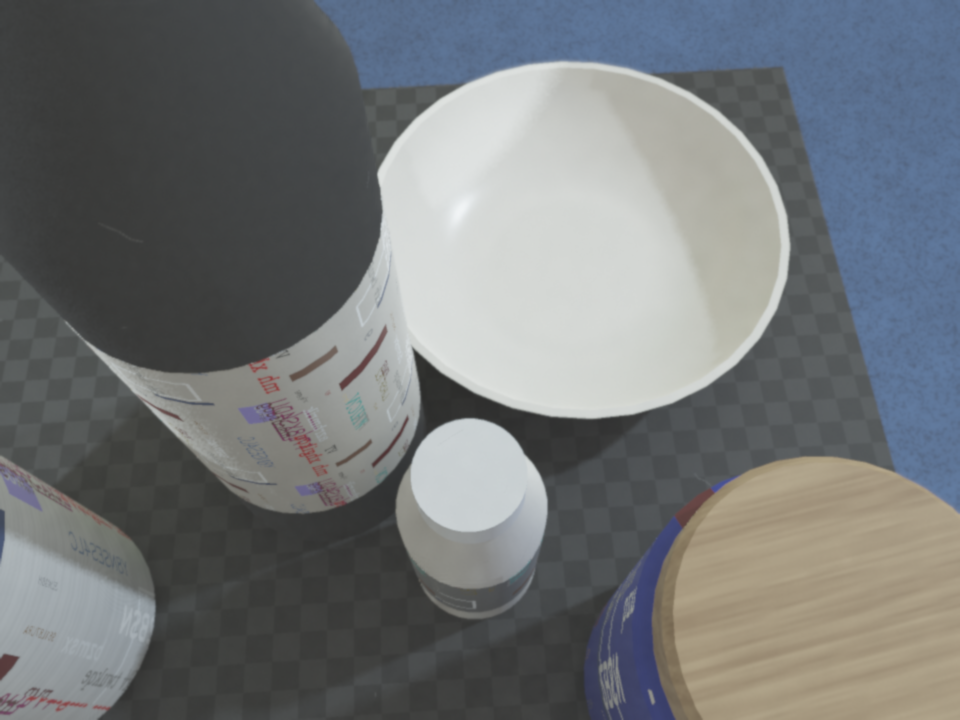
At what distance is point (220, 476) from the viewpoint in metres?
0.257

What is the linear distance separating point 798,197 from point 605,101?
0.312 ft

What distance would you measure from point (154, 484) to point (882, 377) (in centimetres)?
120.0

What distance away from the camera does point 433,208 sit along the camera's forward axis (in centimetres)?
35.4

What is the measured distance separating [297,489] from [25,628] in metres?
0.077

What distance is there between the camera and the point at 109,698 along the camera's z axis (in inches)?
10.89

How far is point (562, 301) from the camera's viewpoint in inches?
13.65

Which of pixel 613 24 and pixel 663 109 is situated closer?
pixel 663 109

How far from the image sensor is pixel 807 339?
34.3 cm

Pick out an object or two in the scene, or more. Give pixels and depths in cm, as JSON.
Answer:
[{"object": "bottle", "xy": [472, 518], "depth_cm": 21.2}]

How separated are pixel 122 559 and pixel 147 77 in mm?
201

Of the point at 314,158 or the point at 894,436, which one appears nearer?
the point at 314,158

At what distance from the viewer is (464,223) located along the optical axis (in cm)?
36.0

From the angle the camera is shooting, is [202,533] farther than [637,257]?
No

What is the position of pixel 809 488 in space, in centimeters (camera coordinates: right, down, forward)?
(7.0, 2.7, 18.1)

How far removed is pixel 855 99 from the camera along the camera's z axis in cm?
150.2

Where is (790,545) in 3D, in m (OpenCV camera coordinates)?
(0.064, 0.038, 0.176)

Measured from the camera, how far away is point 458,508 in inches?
8.40
